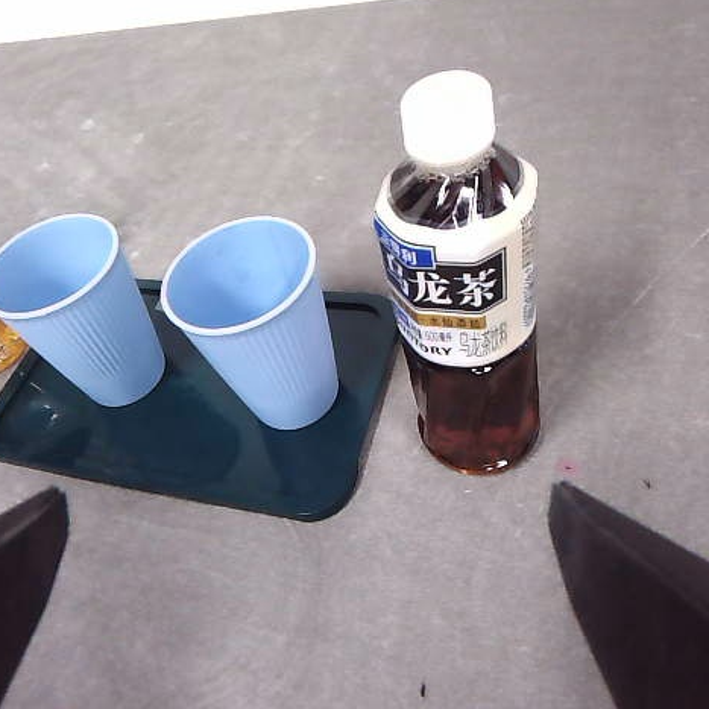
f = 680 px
Pretend the robot grabs the tray at column 185, row 442 and brings it to the dark bottle. Does the gripper carry it left or right in the frame?
A. right
B. left
A
If a person carried the dark bottle to the tray at column 185, row 442, would they be moving it farther from the camera or closer to the camera?
A. farther
B. closer
A
Picture-wise, is the dark bottle up or down from the tray at column 185, row 442?
A. up
B. down
A
